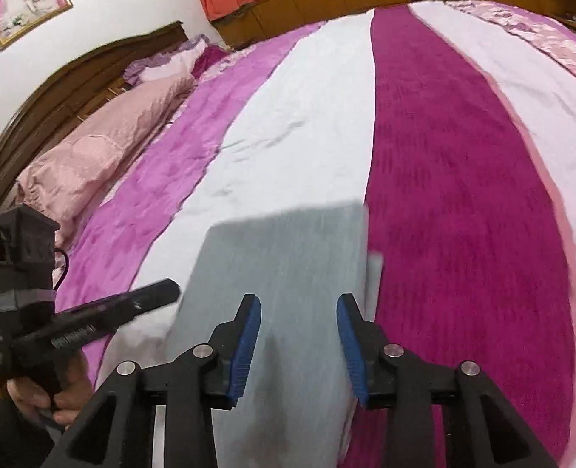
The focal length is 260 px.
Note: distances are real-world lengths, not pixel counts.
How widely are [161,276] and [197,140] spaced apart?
35.6cm

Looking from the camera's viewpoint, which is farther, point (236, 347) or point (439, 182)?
point (439, 182)

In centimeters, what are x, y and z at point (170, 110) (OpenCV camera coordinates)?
(-44.2, -45.9, 83.2)

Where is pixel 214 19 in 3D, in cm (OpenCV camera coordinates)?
(-66.8, -189.1, 167.2)

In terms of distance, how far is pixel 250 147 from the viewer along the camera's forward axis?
37.5 cm

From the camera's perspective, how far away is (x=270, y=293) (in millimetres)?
152

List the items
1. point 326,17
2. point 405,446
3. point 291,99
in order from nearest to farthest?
point 405,446
point 291,99
point 326,17

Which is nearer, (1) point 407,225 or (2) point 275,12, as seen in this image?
(1) point 407,225

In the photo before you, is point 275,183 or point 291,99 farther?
point 291,99

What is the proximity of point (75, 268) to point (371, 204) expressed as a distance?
1.893 feet

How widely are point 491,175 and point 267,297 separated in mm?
206

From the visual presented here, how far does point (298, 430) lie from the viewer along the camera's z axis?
0.339ft

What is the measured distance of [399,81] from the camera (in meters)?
0.321

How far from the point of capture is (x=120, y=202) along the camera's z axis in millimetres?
523

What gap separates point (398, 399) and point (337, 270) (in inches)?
3.54

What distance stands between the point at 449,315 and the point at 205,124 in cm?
61.0

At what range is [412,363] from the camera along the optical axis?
67 mm

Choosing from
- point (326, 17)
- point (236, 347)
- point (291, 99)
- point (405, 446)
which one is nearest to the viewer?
point (405, 446)

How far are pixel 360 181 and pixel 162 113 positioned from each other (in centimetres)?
86.5

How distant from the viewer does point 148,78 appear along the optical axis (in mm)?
1095

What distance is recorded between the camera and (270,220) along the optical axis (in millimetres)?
186

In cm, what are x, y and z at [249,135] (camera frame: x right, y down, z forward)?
(-6.4, -16.1, 40.7)

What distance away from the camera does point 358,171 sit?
24.4 cm
